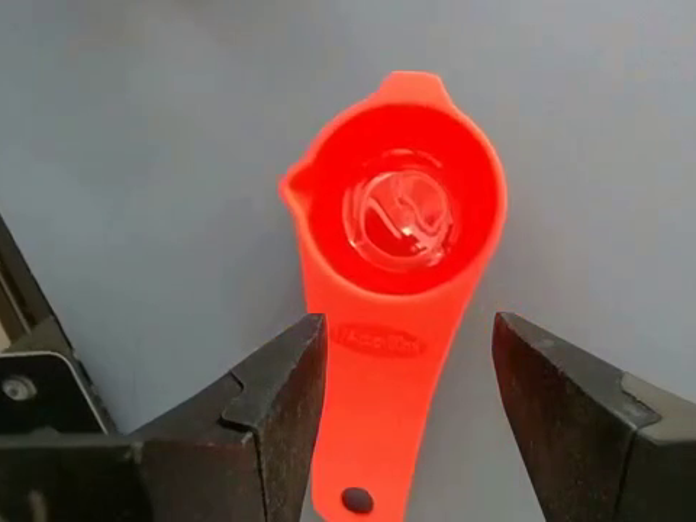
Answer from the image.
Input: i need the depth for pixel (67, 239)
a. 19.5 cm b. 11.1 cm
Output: a
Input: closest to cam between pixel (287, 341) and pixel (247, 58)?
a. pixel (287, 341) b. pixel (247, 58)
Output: a
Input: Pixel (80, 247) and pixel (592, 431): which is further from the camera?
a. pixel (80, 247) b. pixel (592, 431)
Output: a
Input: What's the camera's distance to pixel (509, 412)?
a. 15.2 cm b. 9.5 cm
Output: b
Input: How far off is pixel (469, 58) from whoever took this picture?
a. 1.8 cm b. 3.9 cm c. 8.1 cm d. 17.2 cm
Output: d
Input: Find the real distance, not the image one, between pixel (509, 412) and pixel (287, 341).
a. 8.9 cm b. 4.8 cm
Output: b
